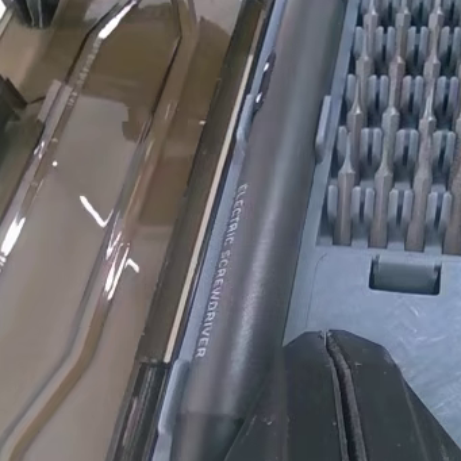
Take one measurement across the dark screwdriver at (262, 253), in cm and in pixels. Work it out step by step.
Actual span ≈ 1.5 cm
Opposite edges: (223, 243), (295, 262)
Apparent span = √((295 − 223)² + (262 − 243)²) = 74 px
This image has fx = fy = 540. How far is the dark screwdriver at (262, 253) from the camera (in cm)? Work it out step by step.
Depth = focal length × actual span / apparent span = 540 × 1.5 / 74 = 10.9 cm
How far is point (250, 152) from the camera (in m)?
0.117
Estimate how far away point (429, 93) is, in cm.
12.6
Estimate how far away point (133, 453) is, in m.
0.101
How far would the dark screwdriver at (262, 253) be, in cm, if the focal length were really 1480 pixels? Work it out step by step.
Depth = focal length × actual span / apparent span = 1480 × 1.5 / 74 = 30.0 cm
